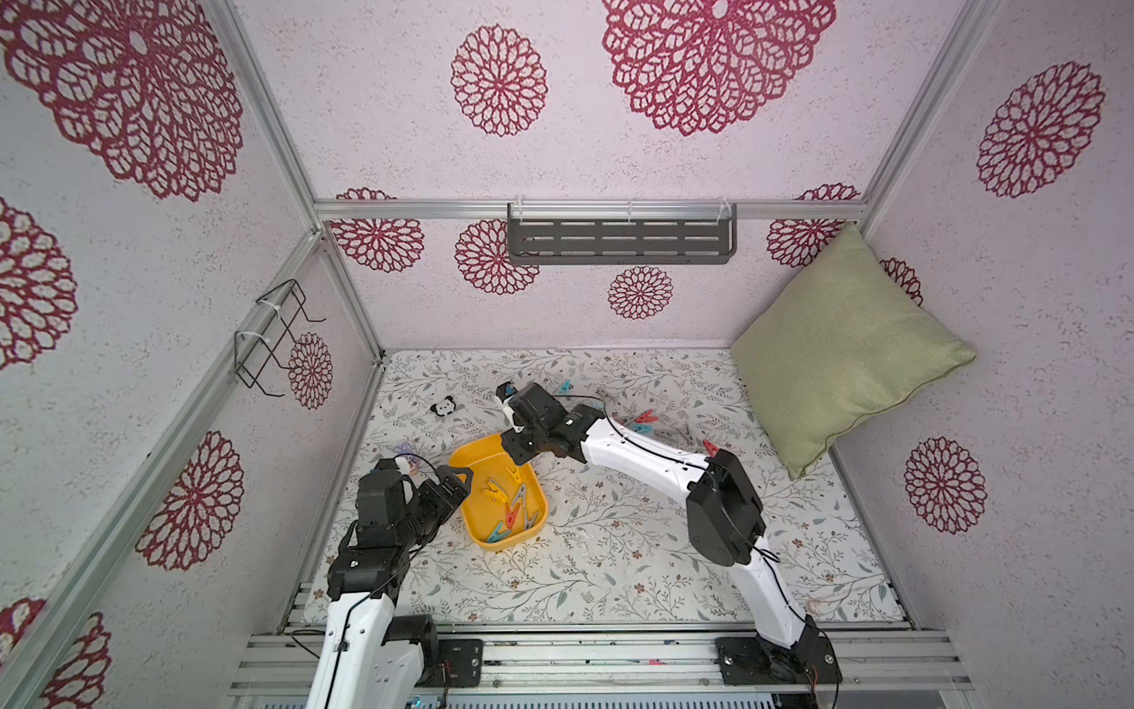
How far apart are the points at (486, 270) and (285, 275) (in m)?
0.43
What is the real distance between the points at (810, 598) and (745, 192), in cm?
83.4
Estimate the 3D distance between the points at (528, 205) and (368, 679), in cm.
86.0
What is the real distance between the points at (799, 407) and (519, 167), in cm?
76.8
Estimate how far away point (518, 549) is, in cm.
88.7
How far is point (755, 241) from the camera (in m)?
1.05
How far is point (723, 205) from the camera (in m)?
0.93
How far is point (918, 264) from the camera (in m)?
0.85
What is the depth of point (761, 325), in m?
1.15
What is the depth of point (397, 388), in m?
1.17
